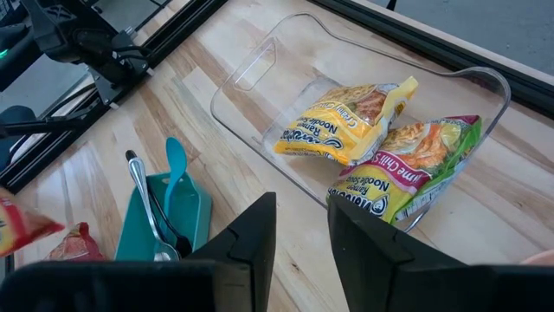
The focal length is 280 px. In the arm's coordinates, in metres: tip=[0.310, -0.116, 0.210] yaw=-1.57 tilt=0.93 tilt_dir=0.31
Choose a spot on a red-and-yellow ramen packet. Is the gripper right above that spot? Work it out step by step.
Red-and-yellow ramen packet: at (396, 182)
Going straight down, the gripper lands at: (369, 271)
Error right in the image ≈ 0.041 m
Error up in the image ≈ 0.055 m
Image right, in the arm's axes = (cos(yaw), sin(yaw)) = (cos(-1.57), sin(-1.57)) = (0.001, -1.000)
Image up, in the arm's axes = (-sin(yaw), cos(yaw)) = (1.000, 0.001)
Move = error right × image right + error up × image up = 0.041 × (0.001, -1.000) + 0.055 × (1.000, 0.001) = (0.055, -0.041) m
Target = tip + move = (0.310, -0.116) + (0.055, -0.041) = (0.365, -0.157) m
Length of the move = √(0.055² + (-0.041)²) = 0.069 m
Lined up (within 0.02 m)? 0.069 ≥ 0.02, so no
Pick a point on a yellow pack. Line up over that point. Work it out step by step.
Yellow pack: at (339, 130)
Going straight down, the gripper lands at: (369, 271)
Error right in the image ≈ 0.000 m
Error up in the image ≈ 0.122 m
Image right, in the arm's axes = (cos(yaw), sin(yaw)) = (cos(-1.57), sin(-1.57)) = (0.001, -1.000)
Image up, in the arm's axes = (-sin(yaw), cos(yaw)) = (1.000, 0.001)
Move = error right × image right + error up × image up = 0.000 × (0.001, -1.000) + 0.122 × (1.000, 0.001) = (0.122, 0.000) m
Target = tip + move = (0.310, -0.116) + (0.122, 0.000) = (0.432, -0.116) m
Length of the move = √(0.122² + 0.000²) = 0.122 m
Lined up already (within 0.02 m)? 0.122 ≥ 0.02, so no
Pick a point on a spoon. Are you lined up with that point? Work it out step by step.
Spoon: at (166, 252)
Going straight down, the gripper lands at: (369, 271)
Error right in the image ≈ -0.250 m
Error up in the image ≈ 0.032 m
Image right, in the arm's axes = (cos(yaw), sin(yaw)) = (cos(-1.57), sin(-1.57)) = (0.001, -1.000)
Image up, in the arm's axes = (-sin(yaw), cos(yaw)) = (1.000, 0.001)
Move = error right × image right + error up × image up = -0.250 × (0.001, -1.000) + 0.032 × (1.000, 0.001) = (0.032, 0.250) m
Target = tip + move = (0.310, -0.116) + (0.032, 0.250) = (0.342, 0.134) m
Length of the move = √(0.032² + 0.250²) = 0.252 m
Lined up (within 0.02 m)? 0.252 ≥ 0.02, so no
